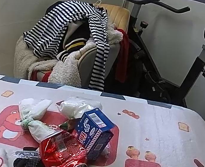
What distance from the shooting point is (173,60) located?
1.352 meters

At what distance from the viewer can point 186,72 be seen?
4.148ft

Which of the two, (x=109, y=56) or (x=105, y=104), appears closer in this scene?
(x=105, y=104)

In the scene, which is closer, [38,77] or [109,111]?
[109,111]

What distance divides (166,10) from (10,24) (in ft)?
3.770

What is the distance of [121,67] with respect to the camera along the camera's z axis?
112.9 cm

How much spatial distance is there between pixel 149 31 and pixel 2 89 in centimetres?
124.1

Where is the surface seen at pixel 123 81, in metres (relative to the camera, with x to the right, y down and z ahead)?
(0.140, -0.017, 1.195)

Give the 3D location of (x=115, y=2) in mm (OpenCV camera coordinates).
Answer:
(130, -746, 1564)

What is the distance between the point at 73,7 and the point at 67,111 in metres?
0.716

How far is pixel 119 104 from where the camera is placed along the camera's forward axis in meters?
0.653

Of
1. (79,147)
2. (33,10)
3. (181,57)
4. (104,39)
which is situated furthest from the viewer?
(181,57)

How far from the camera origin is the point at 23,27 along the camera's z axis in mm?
1174

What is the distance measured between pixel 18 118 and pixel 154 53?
1243mm

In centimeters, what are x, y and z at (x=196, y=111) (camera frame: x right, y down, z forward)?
(70.3, 17.6, 122.3)

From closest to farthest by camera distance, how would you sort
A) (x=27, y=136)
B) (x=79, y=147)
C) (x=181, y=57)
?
(x=79, y=147), (x=27, y=136), (x=181, y=57)

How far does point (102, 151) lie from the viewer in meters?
0.422

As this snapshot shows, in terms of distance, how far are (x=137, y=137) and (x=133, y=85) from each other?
0.805m

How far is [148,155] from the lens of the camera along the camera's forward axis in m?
0.441

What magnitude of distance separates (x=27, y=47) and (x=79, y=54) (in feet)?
1.337

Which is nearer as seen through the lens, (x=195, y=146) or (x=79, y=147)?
(x=79, y=147)

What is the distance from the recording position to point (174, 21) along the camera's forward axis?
128.3 centimetres

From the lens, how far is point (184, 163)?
424 millimetres
